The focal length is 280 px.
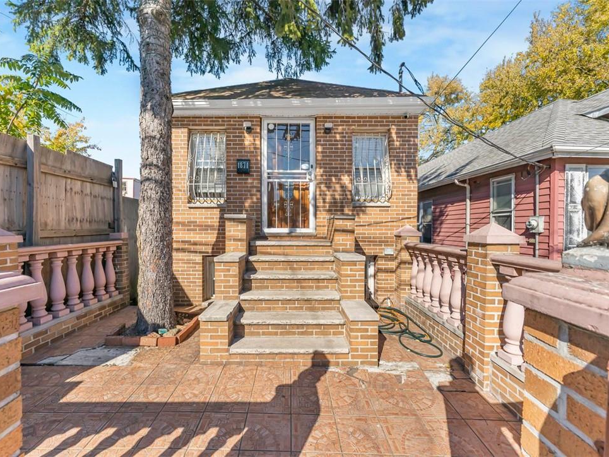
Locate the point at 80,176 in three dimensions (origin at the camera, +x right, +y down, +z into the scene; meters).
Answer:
(-3.61, -0.84, 4.36)

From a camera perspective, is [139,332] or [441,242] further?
[441,242]

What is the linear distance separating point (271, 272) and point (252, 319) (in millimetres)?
855

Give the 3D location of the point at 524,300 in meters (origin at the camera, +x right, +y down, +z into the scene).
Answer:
(0.87, 0.29, 1.14)

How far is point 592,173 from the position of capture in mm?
6097

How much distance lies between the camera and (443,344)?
346 cm

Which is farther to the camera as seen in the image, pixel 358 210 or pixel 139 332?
pixel 358 210

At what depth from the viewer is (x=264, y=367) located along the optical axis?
298cm

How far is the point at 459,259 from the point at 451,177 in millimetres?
6728

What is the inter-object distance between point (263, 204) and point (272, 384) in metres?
3.49

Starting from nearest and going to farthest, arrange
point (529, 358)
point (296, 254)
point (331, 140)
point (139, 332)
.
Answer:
point (529, 358) < point (139, 332) < point (296, 254) < point (331, 140)

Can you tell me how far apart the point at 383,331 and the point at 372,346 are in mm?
1055

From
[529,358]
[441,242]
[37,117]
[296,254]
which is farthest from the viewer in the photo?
[441,242]

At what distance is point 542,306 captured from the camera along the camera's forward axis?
104cm

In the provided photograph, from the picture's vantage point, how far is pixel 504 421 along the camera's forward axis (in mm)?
2286

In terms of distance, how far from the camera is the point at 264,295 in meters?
3.66

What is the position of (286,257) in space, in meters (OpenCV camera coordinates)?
(-0.29, 0.44, 4.21)

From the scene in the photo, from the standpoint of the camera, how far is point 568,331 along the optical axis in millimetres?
973

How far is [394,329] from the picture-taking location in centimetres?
412

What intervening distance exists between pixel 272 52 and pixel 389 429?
7486 mm

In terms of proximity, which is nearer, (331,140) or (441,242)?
(331,140)

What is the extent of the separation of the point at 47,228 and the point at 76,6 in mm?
4242

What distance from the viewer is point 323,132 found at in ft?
18.0
